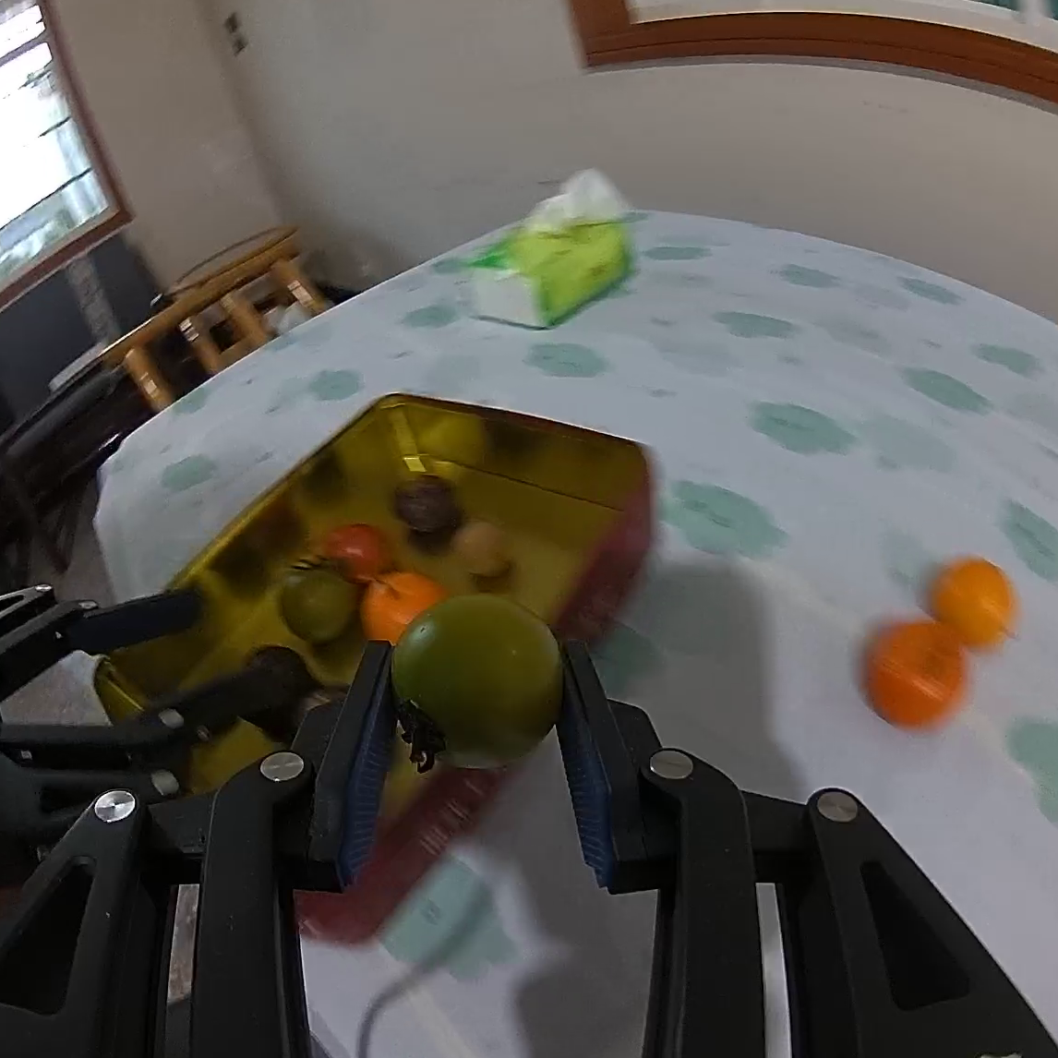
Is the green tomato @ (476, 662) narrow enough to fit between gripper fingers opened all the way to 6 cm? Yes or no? Yes.
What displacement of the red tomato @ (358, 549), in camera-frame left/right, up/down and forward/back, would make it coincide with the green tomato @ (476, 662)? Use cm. right 5.7; down 0.9; back 17.4
